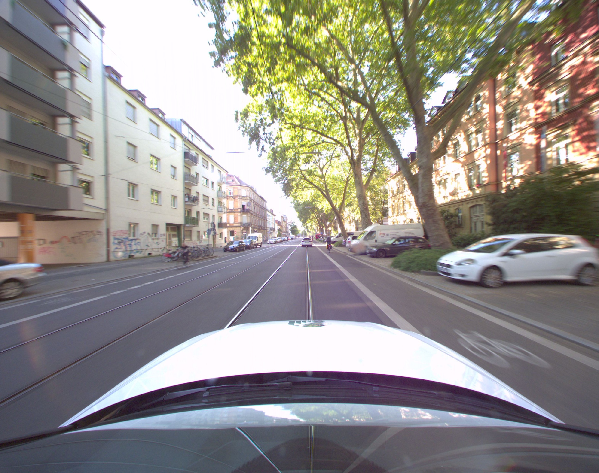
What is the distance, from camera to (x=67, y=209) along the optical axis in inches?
505

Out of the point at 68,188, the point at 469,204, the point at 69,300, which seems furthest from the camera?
the point at 469,204

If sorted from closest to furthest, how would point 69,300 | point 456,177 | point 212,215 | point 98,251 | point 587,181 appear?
point 69,300
point 587,181
point 98,251
point 456,177
point 212,215

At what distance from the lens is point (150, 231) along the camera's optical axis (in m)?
21.5

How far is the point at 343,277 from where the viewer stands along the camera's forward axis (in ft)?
27.0

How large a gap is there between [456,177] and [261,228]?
193 feet

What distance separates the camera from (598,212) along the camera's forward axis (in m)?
12.7

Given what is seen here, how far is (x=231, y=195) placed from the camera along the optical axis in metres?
58.1

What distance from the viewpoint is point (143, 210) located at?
20.7 metres

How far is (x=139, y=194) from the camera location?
20158mm

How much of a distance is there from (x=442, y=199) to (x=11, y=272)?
32705 millimetres

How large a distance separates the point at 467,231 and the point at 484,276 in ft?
65.8

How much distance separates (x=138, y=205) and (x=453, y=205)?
31.6m

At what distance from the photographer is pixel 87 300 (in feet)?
20.6

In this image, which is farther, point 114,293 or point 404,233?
point 404,233

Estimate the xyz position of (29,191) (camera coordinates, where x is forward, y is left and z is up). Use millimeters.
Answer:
(11085, 13553, 2155)

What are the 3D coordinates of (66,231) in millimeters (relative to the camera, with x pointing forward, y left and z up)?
(16781, 17761, 231)

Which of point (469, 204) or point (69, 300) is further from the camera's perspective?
point (469, 204)

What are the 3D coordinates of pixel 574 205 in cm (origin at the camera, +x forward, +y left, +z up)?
(1148, -1386, 150)

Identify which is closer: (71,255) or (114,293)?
(114,293)

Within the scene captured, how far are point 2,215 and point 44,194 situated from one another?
330 cm

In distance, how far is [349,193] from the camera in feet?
151

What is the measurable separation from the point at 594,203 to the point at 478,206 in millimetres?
8555
